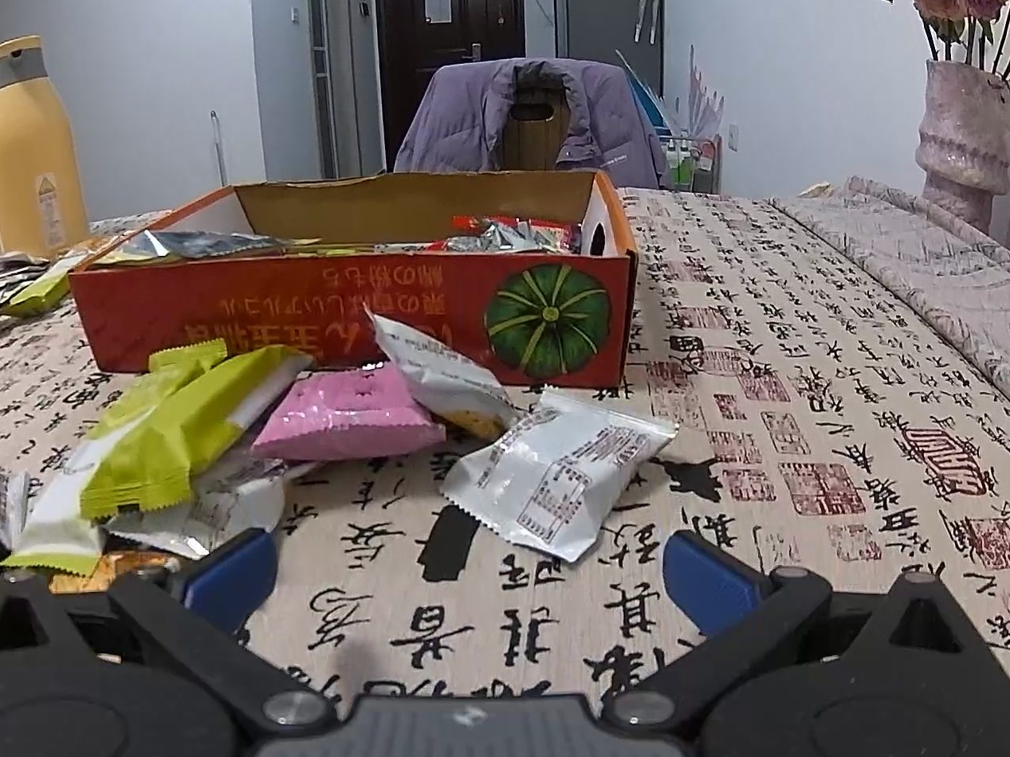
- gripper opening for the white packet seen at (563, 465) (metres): 0.05
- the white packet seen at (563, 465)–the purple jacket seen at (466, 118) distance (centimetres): 117
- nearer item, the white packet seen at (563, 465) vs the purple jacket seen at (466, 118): white packet
